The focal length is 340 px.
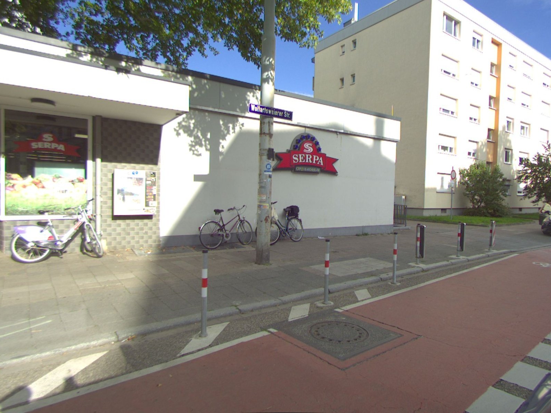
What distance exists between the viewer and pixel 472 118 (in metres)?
26.8

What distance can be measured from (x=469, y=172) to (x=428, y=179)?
153 inches

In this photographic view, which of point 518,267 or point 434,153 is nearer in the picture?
point 518,267

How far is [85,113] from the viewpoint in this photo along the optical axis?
24.9 feet

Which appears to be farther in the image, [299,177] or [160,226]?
[299,177]

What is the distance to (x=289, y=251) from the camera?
28.8 feet

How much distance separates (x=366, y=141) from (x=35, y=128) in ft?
32.7

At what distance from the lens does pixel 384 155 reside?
511 inches

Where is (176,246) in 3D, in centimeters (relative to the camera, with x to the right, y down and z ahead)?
(-248, 98, 873)

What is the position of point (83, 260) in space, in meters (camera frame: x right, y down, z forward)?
(-3.82, 1.04, 6.96)

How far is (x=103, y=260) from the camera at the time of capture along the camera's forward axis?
709 cm

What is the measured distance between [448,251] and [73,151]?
1000cm

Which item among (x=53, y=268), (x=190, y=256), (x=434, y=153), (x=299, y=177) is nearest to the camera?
(x=53, y=268)

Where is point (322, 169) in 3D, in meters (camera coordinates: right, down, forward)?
(1.57, -1.18, 11.31)

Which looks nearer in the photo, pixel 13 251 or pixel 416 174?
pixel 13 251

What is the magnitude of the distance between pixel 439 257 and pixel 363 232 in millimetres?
3873

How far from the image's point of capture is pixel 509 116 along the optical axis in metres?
30.2

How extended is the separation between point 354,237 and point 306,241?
2.32 m

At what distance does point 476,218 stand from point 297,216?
15.5 m

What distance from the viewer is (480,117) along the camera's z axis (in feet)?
89.5

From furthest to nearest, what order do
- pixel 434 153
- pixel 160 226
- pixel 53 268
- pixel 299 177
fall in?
1. pixel 434 153
2. pixel 299 177
3. pixel 160 226
4. pixel 53 268

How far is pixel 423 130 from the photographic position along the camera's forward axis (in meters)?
23.5

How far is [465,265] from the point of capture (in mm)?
8036
